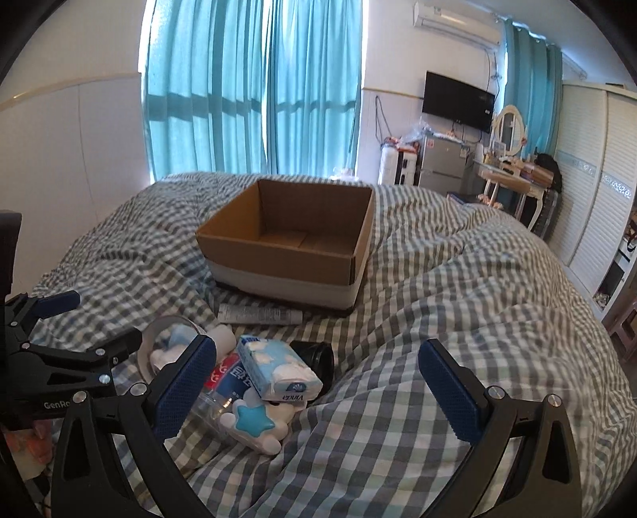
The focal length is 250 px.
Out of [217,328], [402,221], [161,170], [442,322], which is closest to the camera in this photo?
[442,322]

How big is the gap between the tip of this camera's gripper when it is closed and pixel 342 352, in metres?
0.158

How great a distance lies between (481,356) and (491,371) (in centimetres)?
1.9

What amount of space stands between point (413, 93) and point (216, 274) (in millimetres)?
2362

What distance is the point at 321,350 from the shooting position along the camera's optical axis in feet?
0.773

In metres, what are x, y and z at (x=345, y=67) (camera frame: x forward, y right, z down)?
(1.769, 0.259, -1.917)

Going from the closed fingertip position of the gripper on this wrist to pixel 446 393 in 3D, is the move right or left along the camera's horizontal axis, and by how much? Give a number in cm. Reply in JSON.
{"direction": "right", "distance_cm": 4.7}

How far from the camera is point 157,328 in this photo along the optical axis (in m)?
0.238

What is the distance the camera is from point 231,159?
1677 millimetres

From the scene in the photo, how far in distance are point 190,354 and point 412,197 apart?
650mm

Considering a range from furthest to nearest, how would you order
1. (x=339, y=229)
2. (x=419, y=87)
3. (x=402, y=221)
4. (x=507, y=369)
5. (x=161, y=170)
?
(x=419, y=87) → (x=161, y=170) → (x=402, y=221) → (x=339, y=229) → (x=507, y=369)

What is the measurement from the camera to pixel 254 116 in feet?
6.230

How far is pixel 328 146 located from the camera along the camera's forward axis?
7.490 ft

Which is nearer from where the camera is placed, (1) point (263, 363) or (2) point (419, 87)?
(1) point (263, 363)

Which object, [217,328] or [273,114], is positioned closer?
[217,328]

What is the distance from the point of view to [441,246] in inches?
16.10

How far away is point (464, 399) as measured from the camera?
62 mm

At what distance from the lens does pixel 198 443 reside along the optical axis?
158mm

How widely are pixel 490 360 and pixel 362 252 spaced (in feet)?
0.664

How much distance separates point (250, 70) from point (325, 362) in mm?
2249

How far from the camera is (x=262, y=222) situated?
477mm

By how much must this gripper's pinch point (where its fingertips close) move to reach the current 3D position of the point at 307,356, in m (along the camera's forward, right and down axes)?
(0.103, -0.012, 0.051)

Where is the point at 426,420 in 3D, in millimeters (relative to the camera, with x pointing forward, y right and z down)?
(120, 67, 95)

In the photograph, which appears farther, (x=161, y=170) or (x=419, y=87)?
(x=419, y=87)

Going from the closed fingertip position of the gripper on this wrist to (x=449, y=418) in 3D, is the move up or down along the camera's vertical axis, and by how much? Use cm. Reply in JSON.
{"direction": "down", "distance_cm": 2.0}

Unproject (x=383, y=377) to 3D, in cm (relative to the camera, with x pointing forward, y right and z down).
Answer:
(17.0, 5.0, 8.4)

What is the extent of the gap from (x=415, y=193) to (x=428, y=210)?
0.338 feet
